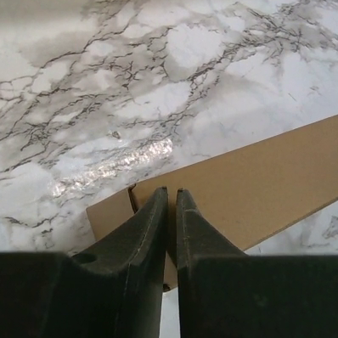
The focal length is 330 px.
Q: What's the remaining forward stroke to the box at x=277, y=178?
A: Something like 2.5 cm.
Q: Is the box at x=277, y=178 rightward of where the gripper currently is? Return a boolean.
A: True
